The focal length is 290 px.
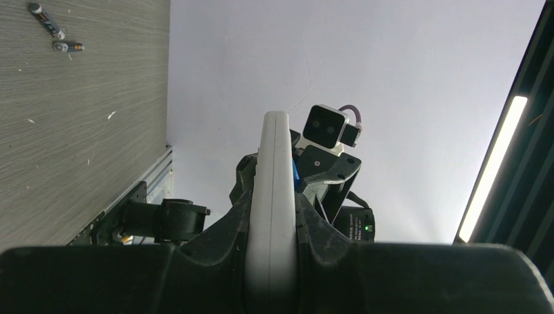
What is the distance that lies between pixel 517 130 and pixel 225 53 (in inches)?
90.21

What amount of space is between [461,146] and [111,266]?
99.6 centimetres

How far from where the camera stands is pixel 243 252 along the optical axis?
0.09 m

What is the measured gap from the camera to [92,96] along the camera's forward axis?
0.41 meters

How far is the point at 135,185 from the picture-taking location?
59.9 cm

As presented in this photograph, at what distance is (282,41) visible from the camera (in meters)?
0.74

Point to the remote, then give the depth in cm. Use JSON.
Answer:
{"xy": [274, 171], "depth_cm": 12.0}

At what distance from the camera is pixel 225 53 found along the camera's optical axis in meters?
0.74

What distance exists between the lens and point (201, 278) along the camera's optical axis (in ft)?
0.16

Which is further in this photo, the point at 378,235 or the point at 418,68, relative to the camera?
the point at 378,235

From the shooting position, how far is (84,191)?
415mm

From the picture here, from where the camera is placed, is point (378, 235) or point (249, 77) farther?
point (378, 235)

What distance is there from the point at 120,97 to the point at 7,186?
0.24 m

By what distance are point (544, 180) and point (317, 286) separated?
2489 mm

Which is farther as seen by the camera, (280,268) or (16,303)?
(280,268)

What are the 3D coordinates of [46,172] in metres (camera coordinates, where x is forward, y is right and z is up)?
(0.332, -0.265, -0.018)

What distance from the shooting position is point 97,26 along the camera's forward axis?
0.40 metres

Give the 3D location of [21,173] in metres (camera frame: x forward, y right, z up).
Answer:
(0.296, -0.262, -0.017)
